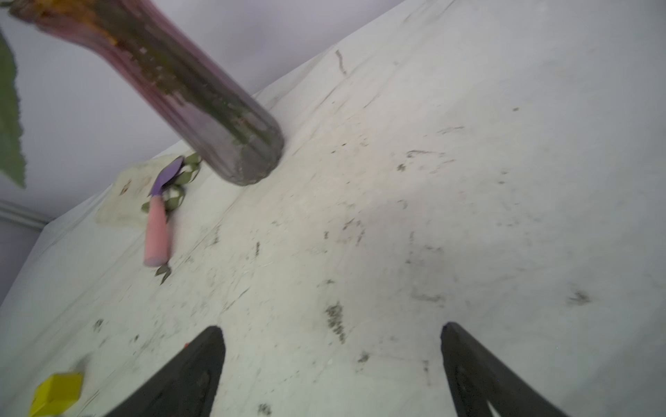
- A tool is carried from the dark vase at (206, 107) straight over to the yellow block at (59, 391). Does it head right or left in the picture?
- Left.
- If this photo were turned upside down, which would then appear lower in it: the yellow block at (59, 391) or the dark vase at (206, 107)?
- The dark vase.
- Turned a quarter turn clockwise, would the yellow block at (59, 391) sit above the dark vase at (206, 107) in the picture?
- Yes.
